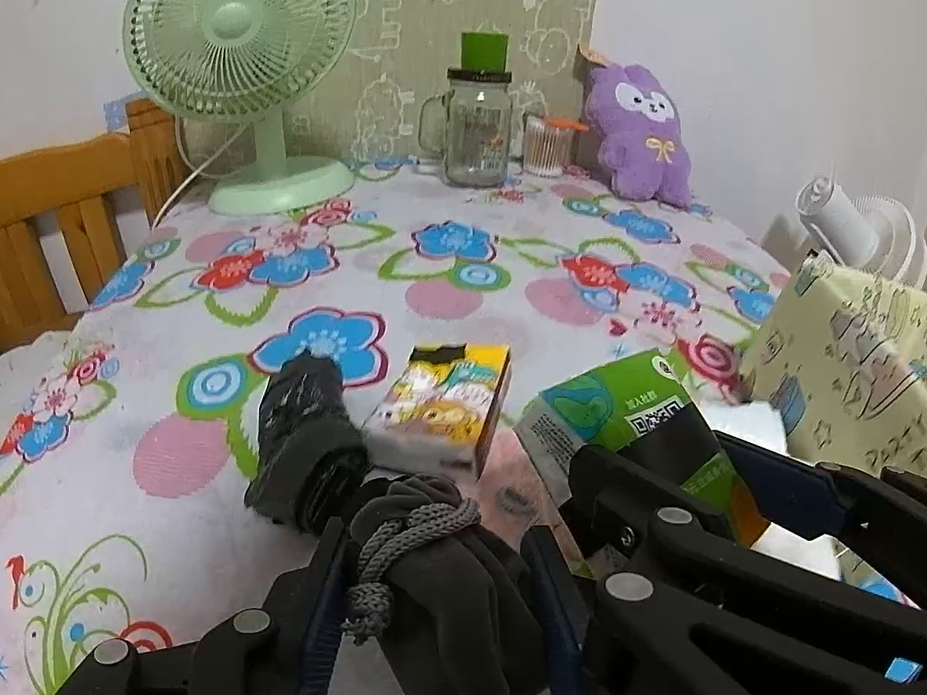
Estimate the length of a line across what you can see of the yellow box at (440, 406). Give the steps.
Actual size ≈ 5.3 cm
Opposite edges: (381, 401), (498, 412)
Apparent size = √((498 - 381)² + (412 - 401)²) = 118 px
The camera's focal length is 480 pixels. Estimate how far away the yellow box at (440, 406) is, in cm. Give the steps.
Depth = focal length × actual size / apparent size = 480 × 5.3 / 118 = 21.6 cm
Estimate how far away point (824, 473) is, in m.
0.096
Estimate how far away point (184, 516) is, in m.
0.195
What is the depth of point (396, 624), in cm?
9.2
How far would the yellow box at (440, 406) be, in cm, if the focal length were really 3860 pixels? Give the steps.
Depth = focal length × actual size / apparent size = 3860 × 5.3 / 118 = 173.4 cm
